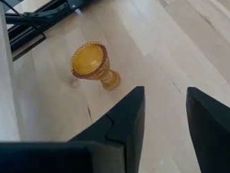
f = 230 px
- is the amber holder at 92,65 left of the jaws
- yes
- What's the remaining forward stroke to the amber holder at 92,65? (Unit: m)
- around 0.252 meters
